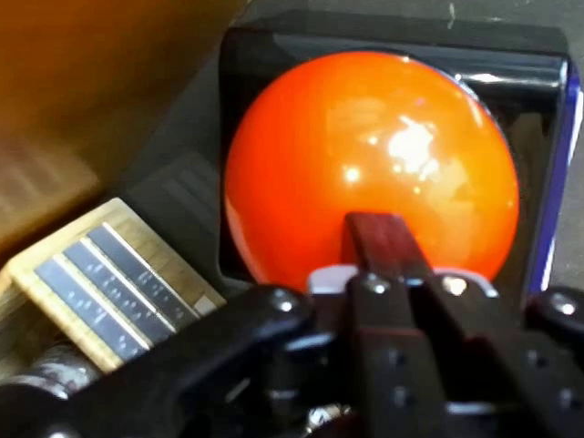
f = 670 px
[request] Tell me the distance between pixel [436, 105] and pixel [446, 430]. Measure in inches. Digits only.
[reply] 4.4
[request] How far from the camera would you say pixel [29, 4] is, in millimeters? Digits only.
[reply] 143
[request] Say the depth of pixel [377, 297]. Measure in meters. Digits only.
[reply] 0.126
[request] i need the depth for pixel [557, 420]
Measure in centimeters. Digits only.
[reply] 8.8
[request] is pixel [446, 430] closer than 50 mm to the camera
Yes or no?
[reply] no
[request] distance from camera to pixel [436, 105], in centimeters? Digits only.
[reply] 17.9
